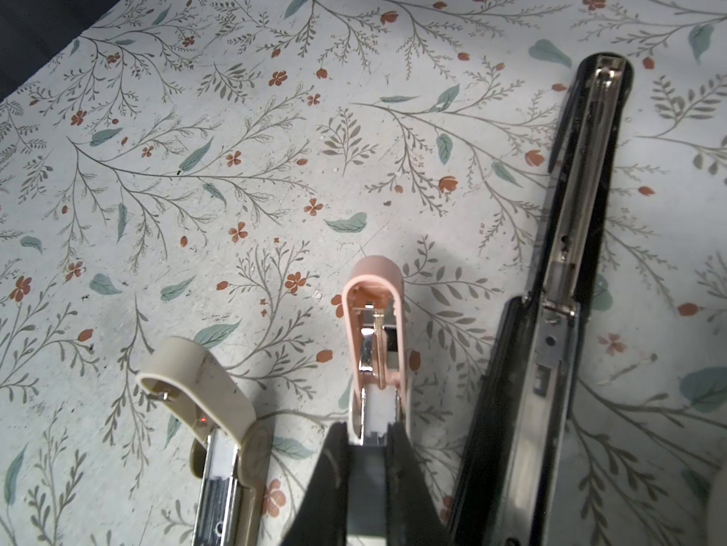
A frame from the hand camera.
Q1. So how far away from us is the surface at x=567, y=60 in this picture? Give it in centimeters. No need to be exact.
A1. Roughly 20 cm.

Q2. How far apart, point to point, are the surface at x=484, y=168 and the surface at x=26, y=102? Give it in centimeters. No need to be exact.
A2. approx 47 cm

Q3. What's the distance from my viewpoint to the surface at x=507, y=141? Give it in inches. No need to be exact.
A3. Its depth is about 8 in.

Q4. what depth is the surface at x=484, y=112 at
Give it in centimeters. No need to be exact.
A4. It's about 20 cm away.

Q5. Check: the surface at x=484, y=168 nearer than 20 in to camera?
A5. Yep

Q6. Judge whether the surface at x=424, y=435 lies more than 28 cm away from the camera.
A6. Nope

